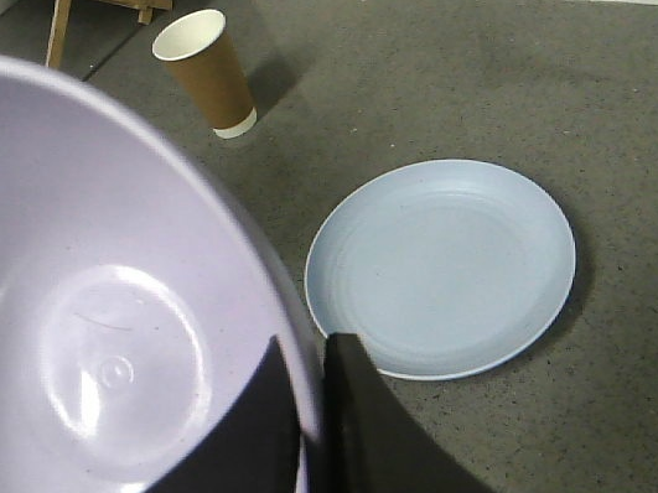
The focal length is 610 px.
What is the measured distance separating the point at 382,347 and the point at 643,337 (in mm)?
187

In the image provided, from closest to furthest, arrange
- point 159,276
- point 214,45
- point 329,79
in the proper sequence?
point 159,276
point 214,45
point 329,79

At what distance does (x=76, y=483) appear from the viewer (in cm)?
15.9

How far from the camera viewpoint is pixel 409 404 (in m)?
0.47

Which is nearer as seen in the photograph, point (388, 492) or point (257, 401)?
point (388, 492)

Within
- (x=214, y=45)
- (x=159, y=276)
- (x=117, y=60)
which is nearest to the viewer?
(x=159, y=276)

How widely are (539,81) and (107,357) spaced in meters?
0.59

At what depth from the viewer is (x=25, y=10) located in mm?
1187

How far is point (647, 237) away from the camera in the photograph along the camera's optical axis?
49.1 cm

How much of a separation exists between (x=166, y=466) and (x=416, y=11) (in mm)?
740

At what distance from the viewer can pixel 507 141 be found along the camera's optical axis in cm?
59.8

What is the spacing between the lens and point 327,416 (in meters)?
0.10

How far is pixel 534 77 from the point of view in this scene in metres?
0.64

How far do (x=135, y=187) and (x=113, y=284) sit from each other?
0.106 ft

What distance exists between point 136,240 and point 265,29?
798 mm

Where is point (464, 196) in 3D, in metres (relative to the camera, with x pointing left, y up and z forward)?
(-0.124, 0.046, 0.556)

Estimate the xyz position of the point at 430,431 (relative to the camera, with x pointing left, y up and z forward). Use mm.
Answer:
(-74, -134, 448)

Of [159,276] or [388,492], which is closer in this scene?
[388,492]

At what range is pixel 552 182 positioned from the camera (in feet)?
1.81

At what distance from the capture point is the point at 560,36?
67.0 centimetres

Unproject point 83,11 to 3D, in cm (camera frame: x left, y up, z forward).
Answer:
(44.4, 42.7, 109.6)

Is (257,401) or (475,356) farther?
(475,356)

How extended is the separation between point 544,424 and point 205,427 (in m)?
0.34
